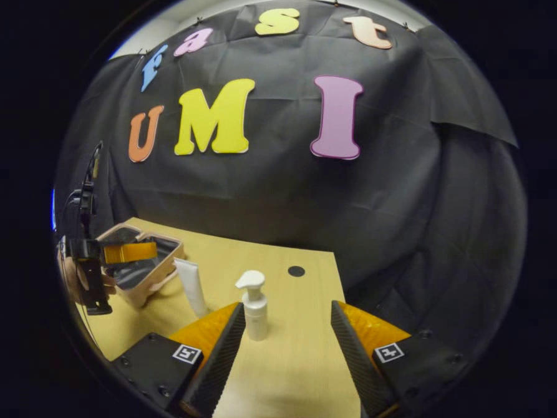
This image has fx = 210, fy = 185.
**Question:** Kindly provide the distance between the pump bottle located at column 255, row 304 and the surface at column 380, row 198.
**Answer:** 56.4 centimeters

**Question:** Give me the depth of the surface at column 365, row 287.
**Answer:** 73.6 centimeters

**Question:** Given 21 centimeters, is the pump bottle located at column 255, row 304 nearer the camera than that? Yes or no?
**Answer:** no

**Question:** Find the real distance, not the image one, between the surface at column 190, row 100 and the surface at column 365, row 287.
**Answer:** 117.2 centimeters

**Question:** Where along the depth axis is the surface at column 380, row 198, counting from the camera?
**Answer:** 61.4 centimeters

